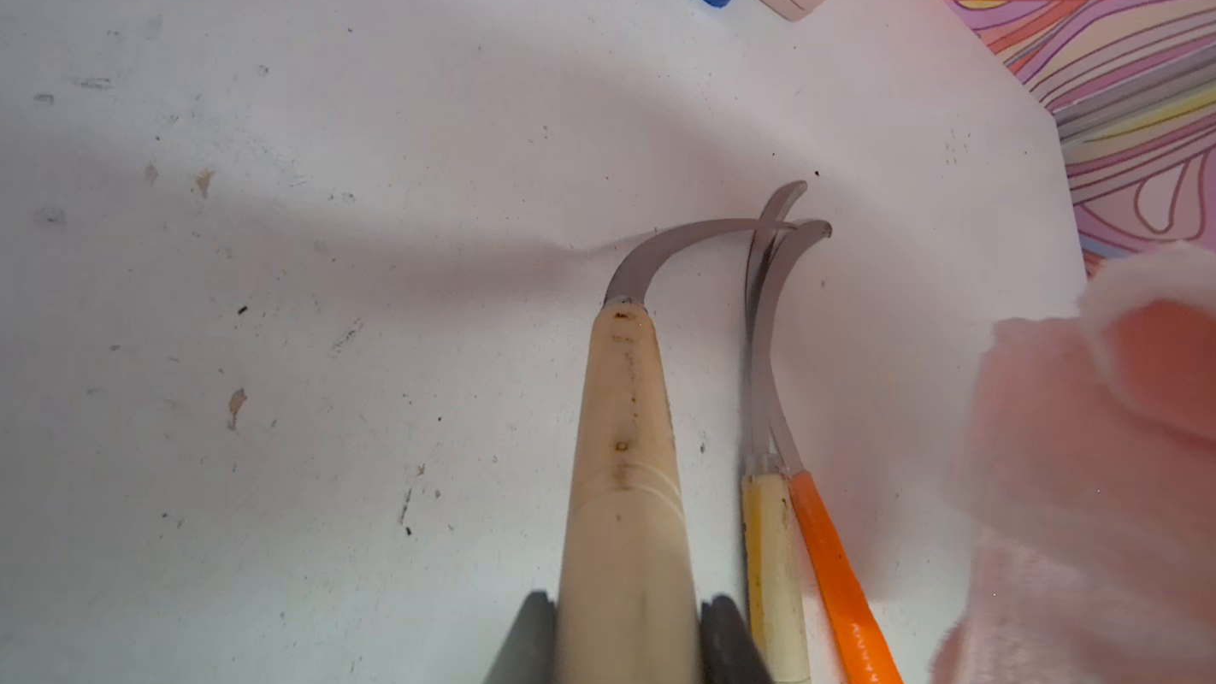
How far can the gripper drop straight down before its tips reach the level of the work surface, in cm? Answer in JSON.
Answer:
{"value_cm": 11.1}
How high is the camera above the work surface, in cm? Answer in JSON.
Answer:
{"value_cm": 19.7}
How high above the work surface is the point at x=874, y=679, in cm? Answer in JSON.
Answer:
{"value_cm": 1.6}
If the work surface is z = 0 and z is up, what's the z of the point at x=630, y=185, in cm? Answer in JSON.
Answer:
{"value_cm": 0.0}
